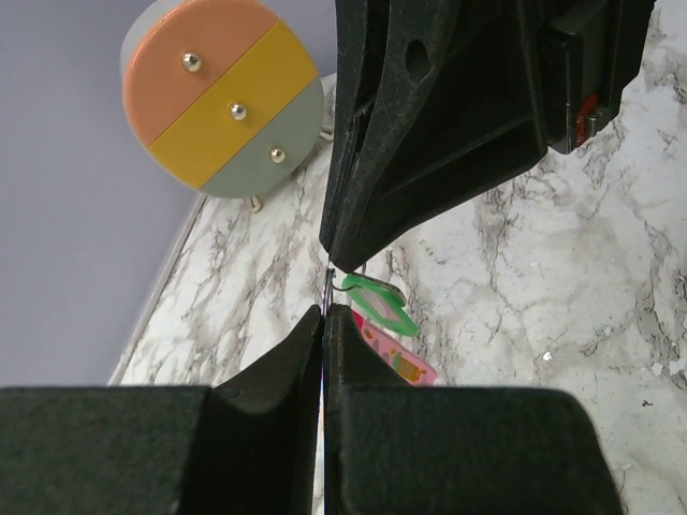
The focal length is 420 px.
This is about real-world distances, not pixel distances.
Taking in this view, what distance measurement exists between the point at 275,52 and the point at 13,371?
1.695ft

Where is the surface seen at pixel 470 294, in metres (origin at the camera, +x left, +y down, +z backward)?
(-0.110, 0.028, -0.377)

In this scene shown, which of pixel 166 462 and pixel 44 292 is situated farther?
pixel 44 292

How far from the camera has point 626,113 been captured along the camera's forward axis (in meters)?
0.387

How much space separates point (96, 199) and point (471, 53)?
2.149ft

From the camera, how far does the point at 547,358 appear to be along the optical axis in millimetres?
316

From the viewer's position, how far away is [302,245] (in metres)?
0.535

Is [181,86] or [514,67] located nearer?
[514,67]

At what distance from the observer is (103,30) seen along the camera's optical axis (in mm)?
647

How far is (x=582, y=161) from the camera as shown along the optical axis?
1.266ft

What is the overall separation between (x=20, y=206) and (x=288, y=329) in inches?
15.62

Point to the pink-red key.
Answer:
[400, 363]

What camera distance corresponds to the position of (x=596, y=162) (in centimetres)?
37.8

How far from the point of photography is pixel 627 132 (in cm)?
37.7

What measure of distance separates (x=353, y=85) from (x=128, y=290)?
0.647 meters

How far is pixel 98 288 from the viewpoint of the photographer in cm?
61.8

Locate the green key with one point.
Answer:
[378, 303]

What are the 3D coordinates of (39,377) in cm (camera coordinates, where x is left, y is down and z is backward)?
(40.7, 15.1, -55.0)

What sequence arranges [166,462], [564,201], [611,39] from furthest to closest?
[564,201]
[611,39]
[166,462]

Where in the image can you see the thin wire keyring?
(330, 281)
